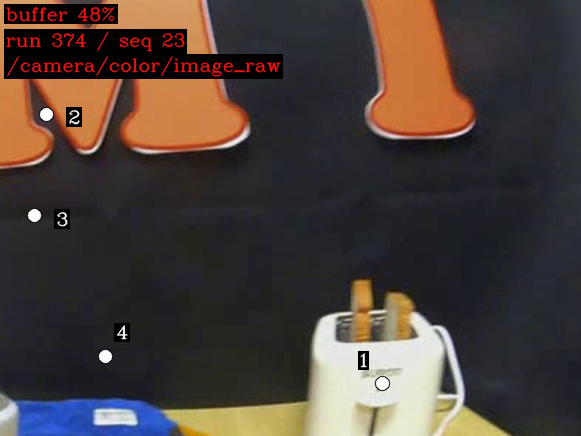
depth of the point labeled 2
20.2 inches.
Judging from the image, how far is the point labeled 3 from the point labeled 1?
17.7 inches.
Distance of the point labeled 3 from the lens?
20.2 inches.
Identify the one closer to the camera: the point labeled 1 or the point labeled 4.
The point labeled 1.
